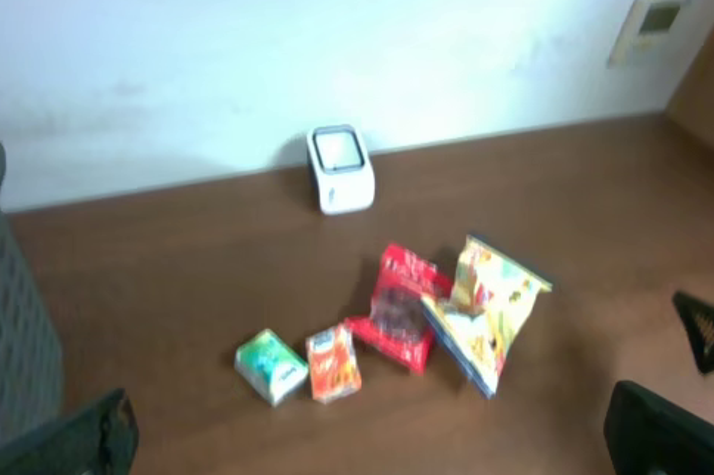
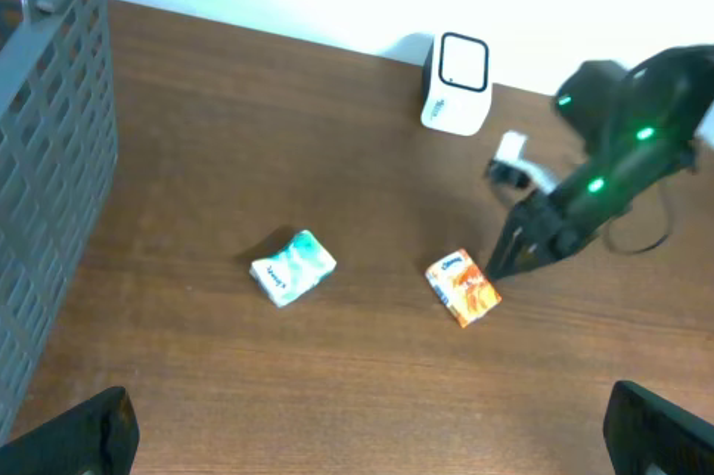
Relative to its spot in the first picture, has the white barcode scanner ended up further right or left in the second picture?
right
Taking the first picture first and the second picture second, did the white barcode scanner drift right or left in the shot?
right
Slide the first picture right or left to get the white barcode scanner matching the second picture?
right
